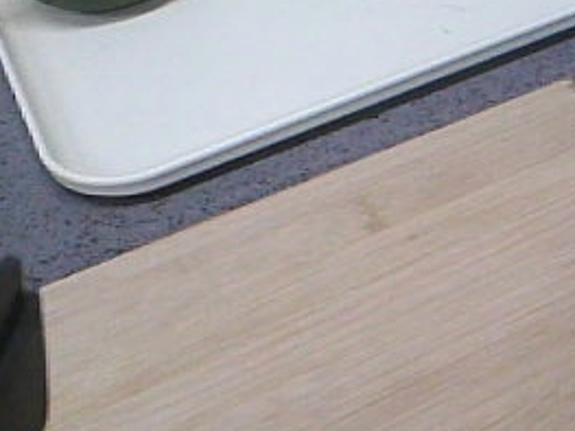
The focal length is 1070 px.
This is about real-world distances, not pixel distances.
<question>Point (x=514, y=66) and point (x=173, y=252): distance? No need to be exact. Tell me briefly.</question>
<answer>Around 16 centimetres, point to point.</answer>
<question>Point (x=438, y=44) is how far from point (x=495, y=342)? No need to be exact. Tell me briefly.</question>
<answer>roughly 17 centimetres</answer>
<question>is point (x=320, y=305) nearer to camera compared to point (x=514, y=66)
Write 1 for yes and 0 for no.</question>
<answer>1</answer>
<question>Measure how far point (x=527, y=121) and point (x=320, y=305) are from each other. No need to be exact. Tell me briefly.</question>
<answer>Looks like 11 centimetres.</answer>
